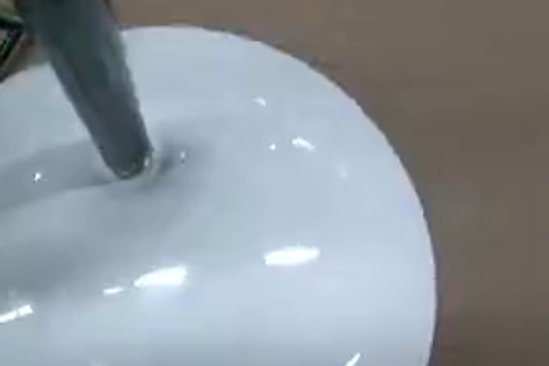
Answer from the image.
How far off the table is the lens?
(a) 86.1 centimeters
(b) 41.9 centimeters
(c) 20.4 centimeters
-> c
